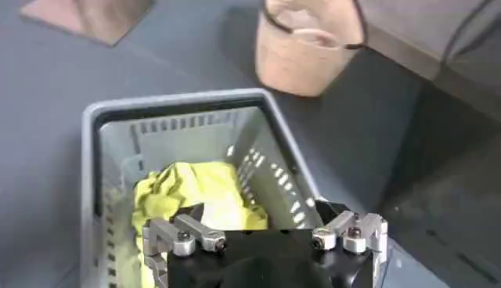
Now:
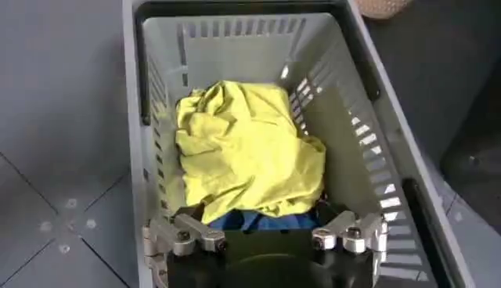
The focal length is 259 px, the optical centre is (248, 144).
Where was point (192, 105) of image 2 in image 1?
[148, 186]
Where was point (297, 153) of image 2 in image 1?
[245, 221]
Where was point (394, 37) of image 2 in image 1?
[325, 111]
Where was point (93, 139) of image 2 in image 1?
[50, 228]
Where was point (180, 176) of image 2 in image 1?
[136, 255]
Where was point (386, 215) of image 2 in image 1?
hidden
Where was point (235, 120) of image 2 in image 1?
[184, 198]
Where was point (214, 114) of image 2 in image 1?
[167, 194]
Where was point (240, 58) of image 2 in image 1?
[188, 144]
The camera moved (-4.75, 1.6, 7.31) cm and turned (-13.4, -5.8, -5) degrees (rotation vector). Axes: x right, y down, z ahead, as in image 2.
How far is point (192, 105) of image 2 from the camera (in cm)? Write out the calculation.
In image 1: (148, 186)
Lens distortion: small
Without the rotation = (148, 186) rotated by (13.4, 5.8, 5) degrees = (177, 117)
Disparity in x = 177 - 192 = -15 px
Pixels from centre = 177 - 248 = -71 px
Depth = (focal length × move right - pixels from centre × move ahead) / disparity = (259 × (-4.75) - (-71) × 7.31) / (-15) = (-1230.25 - (-519.01)) / (-15) = -711.24 / (-15) = 47.4 cm
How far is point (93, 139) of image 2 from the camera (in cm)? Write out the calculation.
In image 1: (50, 228)
Lens distortion: small
Without the rotation = (50, 228) rotated by (13.4, 5.8, 5) degrees = (92, 147)
Disparity in y = 147 - 139 = 8 px, too small to triangulate
Estimated depth ≈ 45.0 cm
